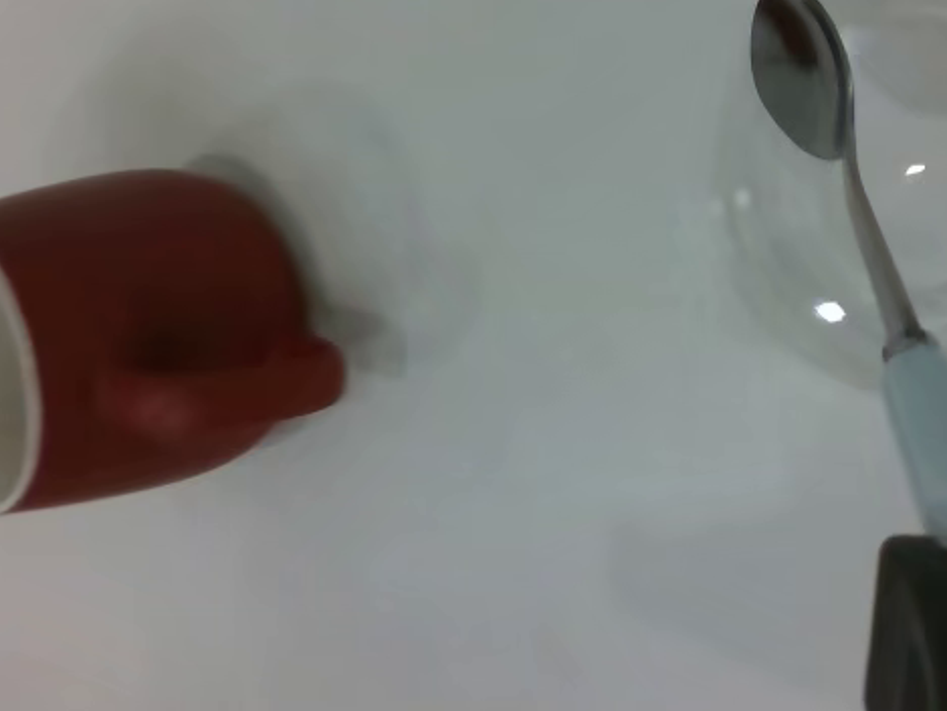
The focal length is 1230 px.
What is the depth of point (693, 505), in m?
0.295
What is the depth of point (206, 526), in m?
0.431
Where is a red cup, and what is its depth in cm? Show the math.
Pixel: (108, 340)
Edges: (82, 181), (152, 486)
Size in pixels = √((152 − 82)² + (486 − 181)²) = 313 px
True size ≈ 8.8 cm
Distance from the camera = focal length × true size / size in pixels = 1230 × 8.8 / 313 = 34.6 cm
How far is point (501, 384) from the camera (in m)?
0.328
